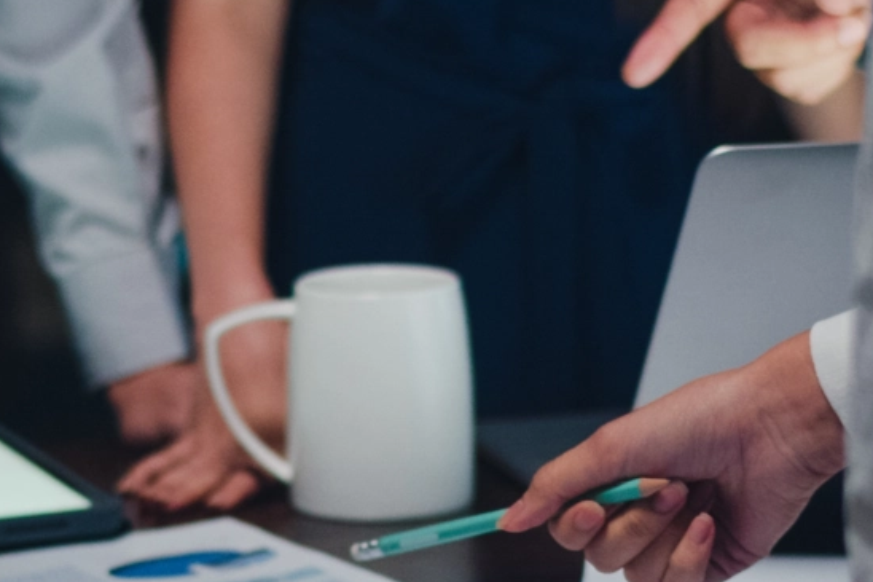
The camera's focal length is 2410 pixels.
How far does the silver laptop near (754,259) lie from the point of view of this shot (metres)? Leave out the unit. 0.976
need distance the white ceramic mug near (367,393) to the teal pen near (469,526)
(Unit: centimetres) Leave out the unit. 16.3
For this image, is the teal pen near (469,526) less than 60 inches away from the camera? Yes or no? yes
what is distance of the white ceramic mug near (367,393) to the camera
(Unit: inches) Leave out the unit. 42.7
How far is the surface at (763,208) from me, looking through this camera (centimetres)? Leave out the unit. 96.7
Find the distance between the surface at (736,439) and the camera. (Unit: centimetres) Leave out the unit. 87.7
